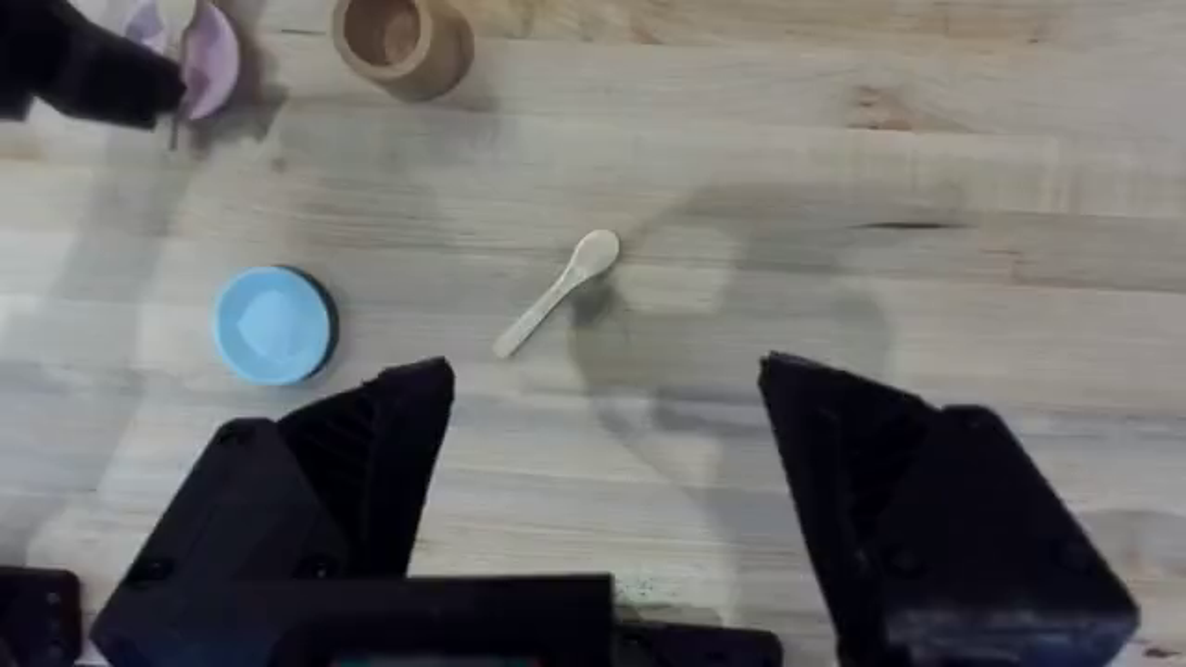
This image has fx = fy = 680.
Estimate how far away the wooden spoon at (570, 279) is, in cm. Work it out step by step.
Real size ≈ 11.1 cm
Edge pixels: (495, 354), (616, 234)
Size in pixels = √((616 − 495)² + (354 − 234)²) = 170 px
Depth = focal length × real size / size in pixels = 680 × 11.1 / 170 = 44.4 cm
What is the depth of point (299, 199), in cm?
44.4
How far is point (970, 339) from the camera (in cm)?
43.1
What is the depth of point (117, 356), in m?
0.463
